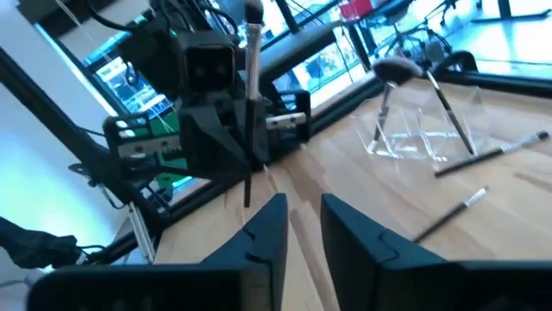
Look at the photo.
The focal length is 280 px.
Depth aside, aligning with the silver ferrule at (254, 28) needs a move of 24 mm left and 65 mm up.
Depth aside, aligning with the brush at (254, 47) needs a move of 24 mm left and 57 mm up.
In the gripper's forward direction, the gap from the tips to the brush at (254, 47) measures 52 mm.
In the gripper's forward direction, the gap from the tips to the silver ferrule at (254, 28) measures 51 mm.
